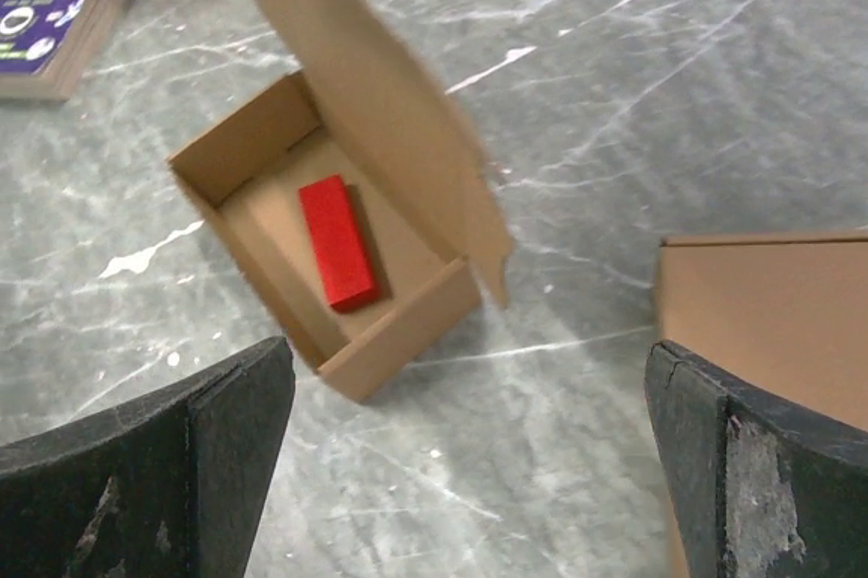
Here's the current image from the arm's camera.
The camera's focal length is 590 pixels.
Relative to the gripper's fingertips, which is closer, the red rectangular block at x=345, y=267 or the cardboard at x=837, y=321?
cardboard
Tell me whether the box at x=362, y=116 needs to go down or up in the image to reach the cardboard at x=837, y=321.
down
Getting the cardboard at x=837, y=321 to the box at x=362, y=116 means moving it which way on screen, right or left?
left
